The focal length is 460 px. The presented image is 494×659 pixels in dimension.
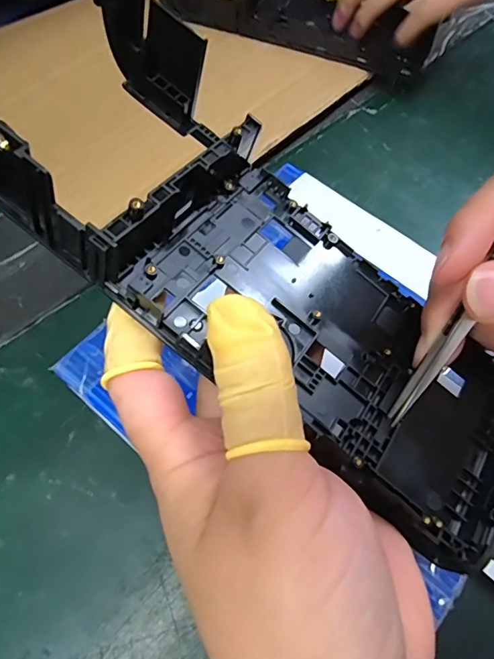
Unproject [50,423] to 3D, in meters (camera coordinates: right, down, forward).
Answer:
(-0.092, 0.045, 0.226)

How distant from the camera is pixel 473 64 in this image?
1.214 feet

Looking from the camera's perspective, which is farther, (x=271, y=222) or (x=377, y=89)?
(x=377, y=89)

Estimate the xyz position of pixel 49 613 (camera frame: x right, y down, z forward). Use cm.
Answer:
(-7.9, 11.5, 19.1)

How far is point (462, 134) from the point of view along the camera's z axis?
33.2 centimetres

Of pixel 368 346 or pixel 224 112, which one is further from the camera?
pixel 224 112

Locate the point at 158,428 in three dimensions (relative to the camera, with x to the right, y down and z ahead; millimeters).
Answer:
(-23, 27, 128)

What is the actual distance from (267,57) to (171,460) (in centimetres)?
32.2

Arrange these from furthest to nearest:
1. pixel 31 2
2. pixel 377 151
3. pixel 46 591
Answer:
pixel 377 151
pixel 46 591
pixel 31 2

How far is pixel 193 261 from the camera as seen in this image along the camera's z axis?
5.97 inches

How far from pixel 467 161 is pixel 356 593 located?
315 millimetres

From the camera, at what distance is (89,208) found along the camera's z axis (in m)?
0.270

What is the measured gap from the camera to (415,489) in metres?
0.142

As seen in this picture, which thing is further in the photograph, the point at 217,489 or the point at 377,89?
the point at 377,89

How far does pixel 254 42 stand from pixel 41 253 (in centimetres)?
22.4

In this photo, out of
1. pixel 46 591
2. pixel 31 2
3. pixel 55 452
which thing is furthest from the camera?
pixel 55 452

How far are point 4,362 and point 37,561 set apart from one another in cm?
9.7

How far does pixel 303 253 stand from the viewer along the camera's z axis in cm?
16.8

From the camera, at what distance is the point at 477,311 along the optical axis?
13.1 centimetres

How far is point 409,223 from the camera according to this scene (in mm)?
292

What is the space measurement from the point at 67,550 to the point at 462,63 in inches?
17.03

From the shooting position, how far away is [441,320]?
144 mm

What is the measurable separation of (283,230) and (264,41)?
0.254 metres
